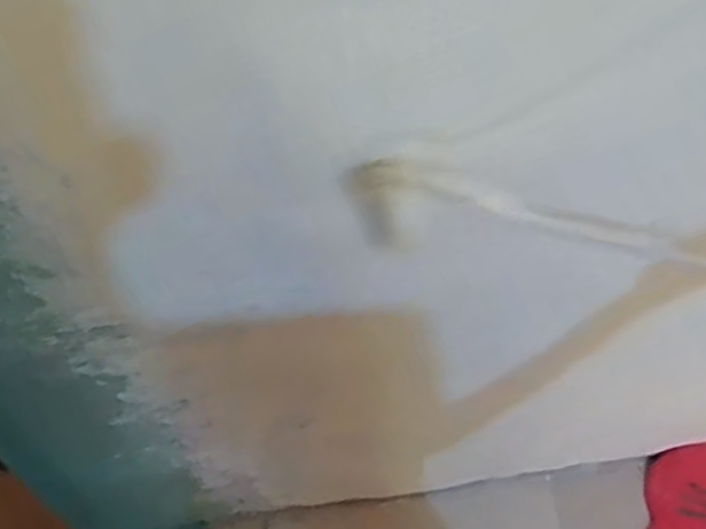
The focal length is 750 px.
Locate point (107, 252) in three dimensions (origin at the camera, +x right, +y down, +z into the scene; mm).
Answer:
(-187, -9, 556)

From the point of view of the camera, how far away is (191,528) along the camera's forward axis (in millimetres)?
1691

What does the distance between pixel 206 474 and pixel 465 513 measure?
57.0 cm

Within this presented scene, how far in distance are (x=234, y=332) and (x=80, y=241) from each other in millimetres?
230

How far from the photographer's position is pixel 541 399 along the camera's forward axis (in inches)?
62.36

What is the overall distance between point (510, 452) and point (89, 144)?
1.300 metres

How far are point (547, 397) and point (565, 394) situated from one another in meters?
0.038

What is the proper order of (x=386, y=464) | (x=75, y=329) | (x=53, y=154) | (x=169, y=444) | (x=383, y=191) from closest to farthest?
(x=53, y=154)
(x=383, y=191)
(x=75, y=329)
(x=169, y=444)
(x=386, y=464)

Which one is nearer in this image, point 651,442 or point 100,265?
point 100,265

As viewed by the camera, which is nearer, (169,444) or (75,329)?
(75,329)

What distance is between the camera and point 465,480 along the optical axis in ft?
5.037

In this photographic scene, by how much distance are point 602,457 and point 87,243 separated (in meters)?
1.304

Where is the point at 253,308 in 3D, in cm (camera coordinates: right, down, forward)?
(-9.0, 4.0, 66.7)

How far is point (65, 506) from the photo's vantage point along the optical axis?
1.462 meters

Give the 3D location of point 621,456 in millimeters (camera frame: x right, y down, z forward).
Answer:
(550, 396, 1582)

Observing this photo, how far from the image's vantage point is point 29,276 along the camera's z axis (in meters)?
0.568

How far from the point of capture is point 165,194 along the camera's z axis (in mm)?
493

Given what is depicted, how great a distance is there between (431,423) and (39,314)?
3.399 feet

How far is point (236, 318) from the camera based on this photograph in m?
0.691

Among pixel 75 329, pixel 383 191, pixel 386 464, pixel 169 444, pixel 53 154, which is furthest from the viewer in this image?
pixel 386 464

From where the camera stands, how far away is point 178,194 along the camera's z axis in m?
0.494

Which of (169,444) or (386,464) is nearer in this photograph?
(169,444)

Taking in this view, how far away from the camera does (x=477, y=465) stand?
5.059ft
